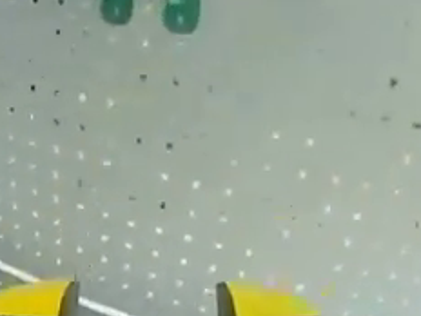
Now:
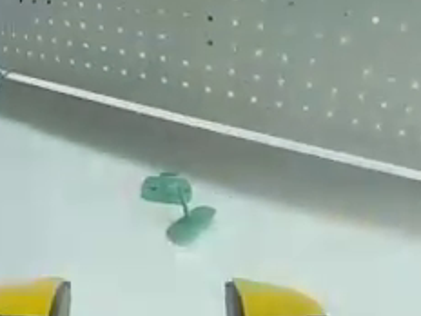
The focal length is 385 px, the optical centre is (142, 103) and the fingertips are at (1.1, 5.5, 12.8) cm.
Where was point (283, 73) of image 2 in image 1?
[185, 256]
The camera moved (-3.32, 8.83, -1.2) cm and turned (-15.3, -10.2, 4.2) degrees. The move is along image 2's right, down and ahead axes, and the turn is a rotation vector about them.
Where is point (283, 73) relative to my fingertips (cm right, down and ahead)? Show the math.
Same point in image 1: (185, 256)
Lens distortion: too large to triangulate
Depth ≈ 34.7 cm
Right of the camera ≈ 13.5 cm
Down from the camera ≈ -2.8 cm
Offset = (right, down, depth) - fingertips = (13.5, -2.8, 34.7) - (1.1, 5.5, 12.8) = (12.4, -8.3, 21.9) cm
Between the fingers? no
